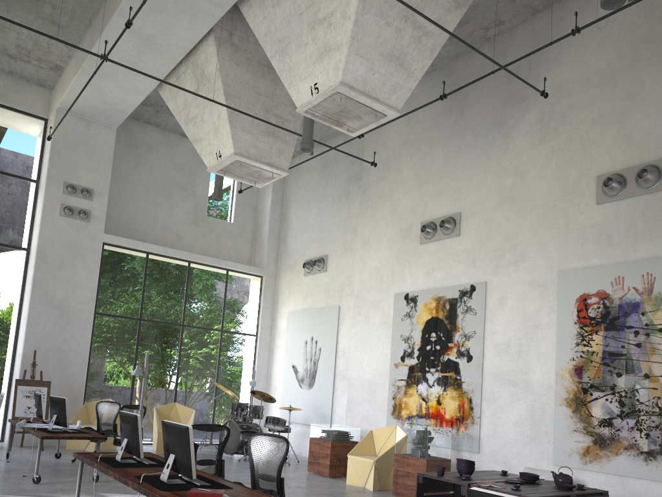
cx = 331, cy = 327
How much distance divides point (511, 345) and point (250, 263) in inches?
381

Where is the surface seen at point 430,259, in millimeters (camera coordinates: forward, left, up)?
(11325, -1992, 1350)

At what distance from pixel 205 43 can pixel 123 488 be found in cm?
786

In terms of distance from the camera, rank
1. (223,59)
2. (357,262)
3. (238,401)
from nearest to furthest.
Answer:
(223,59)
(357,262)
(238,401)

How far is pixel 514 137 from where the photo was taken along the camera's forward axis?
10.1 meters

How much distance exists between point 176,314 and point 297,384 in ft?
62.9

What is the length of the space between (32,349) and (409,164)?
9330 mm

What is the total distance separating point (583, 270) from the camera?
343 inches

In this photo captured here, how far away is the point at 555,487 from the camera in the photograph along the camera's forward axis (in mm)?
6458

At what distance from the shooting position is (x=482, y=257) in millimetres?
10299

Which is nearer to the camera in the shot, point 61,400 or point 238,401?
point 61,400

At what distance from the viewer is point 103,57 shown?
8.66 meters

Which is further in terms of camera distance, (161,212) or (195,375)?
(195,375)

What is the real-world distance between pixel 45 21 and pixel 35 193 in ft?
13.1

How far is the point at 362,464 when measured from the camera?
10.3m

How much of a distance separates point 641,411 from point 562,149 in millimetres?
4361

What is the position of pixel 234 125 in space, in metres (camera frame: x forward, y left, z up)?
(10.29, 1.74, 3.65)

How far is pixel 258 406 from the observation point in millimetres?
13311

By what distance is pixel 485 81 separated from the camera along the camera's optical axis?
10.8 meters

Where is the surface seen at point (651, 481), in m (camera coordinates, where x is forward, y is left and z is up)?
(7.57, -4.28, -2.04)

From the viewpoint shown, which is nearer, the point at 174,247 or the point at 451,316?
the point at 451,316

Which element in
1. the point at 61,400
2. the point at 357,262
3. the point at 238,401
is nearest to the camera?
the point at 61,400

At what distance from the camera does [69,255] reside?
13353 millimetres
